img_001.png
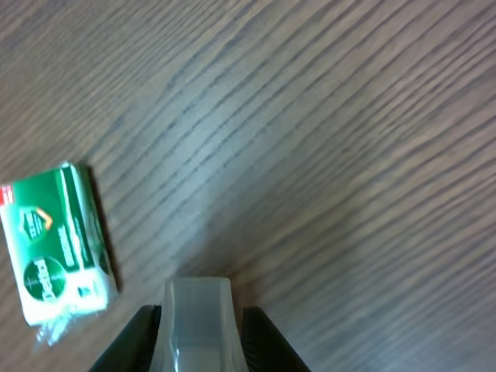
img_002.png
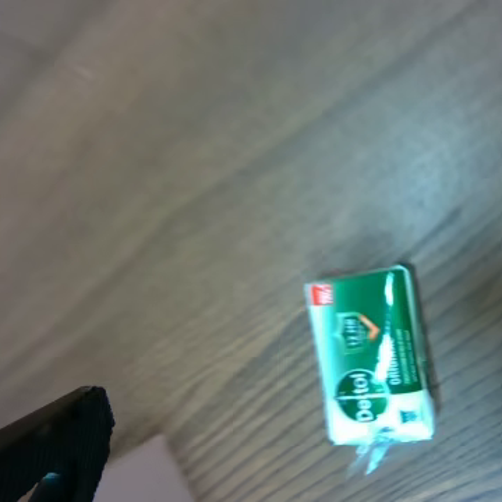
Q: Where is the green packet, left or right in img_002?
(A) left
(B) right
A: B
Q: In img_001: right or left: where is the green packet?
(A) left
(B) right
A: A
